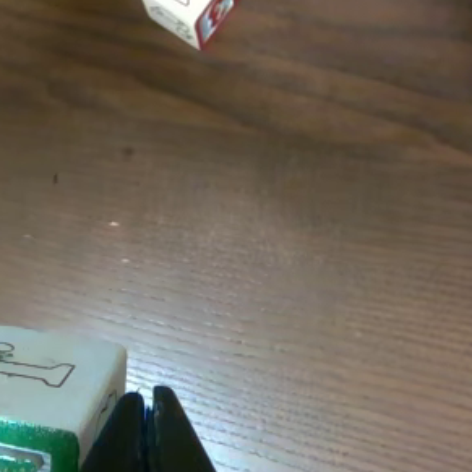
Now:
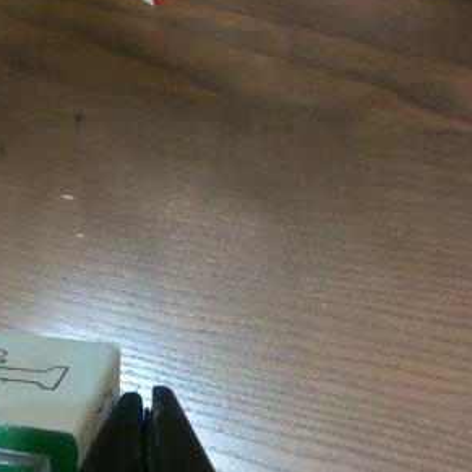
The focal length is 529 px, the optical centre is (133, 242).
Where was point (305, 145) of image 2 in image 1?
[341, 180]
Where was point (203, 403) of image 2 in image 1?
[238, 425]
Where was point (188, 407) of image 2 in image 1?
[223, 428]
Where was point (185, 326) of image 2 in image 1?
[223, 350]
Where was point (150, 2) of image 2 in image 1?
[196, 46]
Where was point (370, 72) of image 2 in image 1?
[404, 113]
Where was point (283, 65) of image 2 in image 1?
[320, 106]
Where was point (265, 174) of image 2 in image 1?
[302, 207]
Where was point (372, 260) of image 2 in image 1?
[405, 291]
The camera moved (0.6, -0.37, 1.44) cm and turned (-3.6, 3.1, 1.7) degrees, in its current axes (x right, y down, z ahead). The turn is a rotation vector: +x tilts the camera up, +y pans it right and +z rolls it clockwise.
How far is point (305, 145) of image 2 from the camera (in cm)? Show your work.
Same point in image 1: (341, 180)
Lens distortion: small
Without the rotation = (341, 180) rotated by (3.6, -3.1, -1.7) degrees = (308, 142)
Disparity in x = 308 - 305 = 3 px, too small to triangulate
Estimated depth ≈ 21.4 cm
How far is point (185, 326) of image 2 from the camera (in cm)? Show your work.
Same point in image 1: (223, 350)
Lens distortion: small
Without the rotation = (223, 350) rotated by (3.6, -3.1, -1.7) degrees = (196, 313)
Disparity in y = 313 - 326 = -13 px
Pixels from centre = 313 - 242 = 71 px
Depth = (focal length · move down - pixels from centre · move ahead) / disparity = (529 · (-0.37) - 71 · 1.44) / (-13) = (-195.73 - 102.24) / (-13) = -297.97 / (-13) = 22.9 cm
